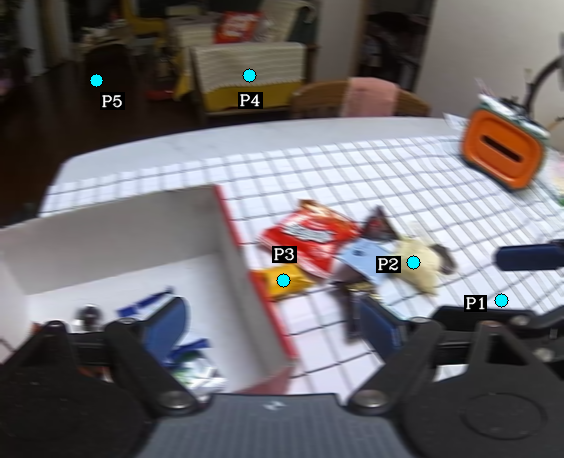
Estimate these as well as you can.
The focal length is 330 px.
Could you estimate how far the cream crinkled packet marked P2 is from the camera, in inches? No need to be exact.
Close to 15 inches.
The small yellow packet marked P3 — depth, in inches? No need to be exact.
15 inches.
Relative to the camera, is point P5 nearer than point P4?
no
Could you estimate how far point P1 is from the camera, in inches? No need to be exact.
That's 16 inches.
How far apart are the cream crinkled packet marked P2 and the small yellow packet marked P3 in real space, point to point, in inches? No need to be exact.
About 6 inches.
